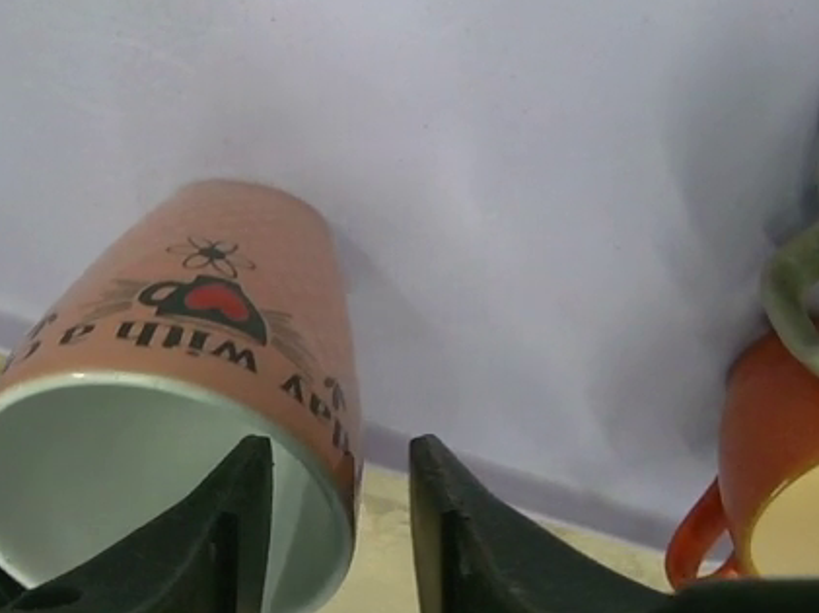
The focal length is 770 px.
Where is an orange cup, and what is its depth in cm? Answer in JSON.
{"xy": [201, 337], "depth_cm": 11.8}
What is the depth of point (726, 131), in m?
0.167
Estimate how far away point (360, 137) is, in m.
0.175
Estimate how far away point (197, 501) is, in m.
0.106
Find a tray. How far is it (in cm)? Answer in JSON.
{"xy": [541, 102], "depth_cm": 16.7}
